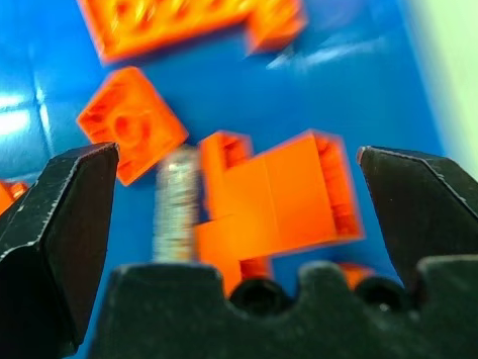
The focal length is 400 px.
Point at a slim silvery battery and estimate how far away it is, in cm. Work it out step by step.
Location: (177, 203)
Edges: (154, 203), (199, 204)
Size in the image = √((199 - 154)² + (204 - 203)²) = 45 px
Actual size ≈ 1.7 cm
Distance = focal length · actual size / size in the image = 400 · 1.7 / 45 = 15.1 cm
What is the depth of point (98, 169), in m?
0.09
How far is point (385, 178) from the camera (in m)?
0.09
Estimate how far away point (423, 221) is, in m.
0.08
